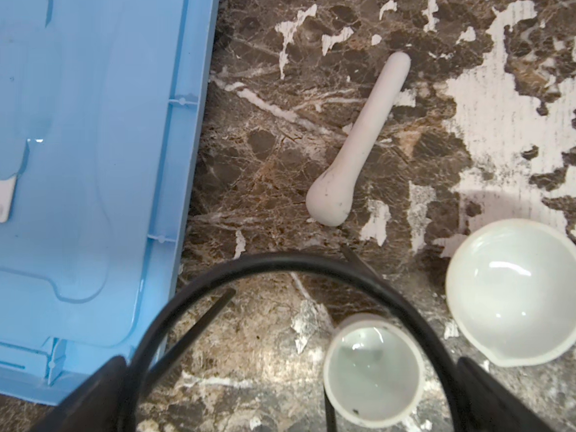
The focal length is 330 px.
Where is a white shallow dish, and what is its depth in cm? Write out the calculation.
Location: (518, 280)
Opposite edges: (470, 341), (570, 241)
Apparent span = sqrt((570 - 470)^2 + (341 - 241)^2) = 141 px
Actual span: about 6.4 cm
Distance = focal length * actual span / apparent span = 330 * 6.4 / 141 = 15.0 cm
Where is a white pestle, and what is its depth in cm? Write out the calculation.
Location: (330, 191)
Opposite edges: (317, 220), (410, 66)
Apparent span = sqrt((410 - 317)^2 + (220 - 66)^2) = 180 px
Actual span: about 9.4 cm
Distance = focal length * actual span / apparent span = 330 * 9.4 / 180 = 17.2 cm
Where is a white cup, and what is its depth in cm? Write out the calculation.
Location: (373, 366)
Opposite edges: (327, 350), (420, 397)
Apparent span = sqrt((420 - 327)^2 + (397 - 350)^2) = 104 px
Actual span: about 4.5 cm
Distance = focal length * actual span / apparent span = 330 * 4.5 / 104 = 14.3 cm
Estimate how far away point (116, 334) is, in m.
0.195
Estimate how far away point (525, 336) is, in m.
0.163
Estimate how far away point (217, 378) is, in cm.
19.3
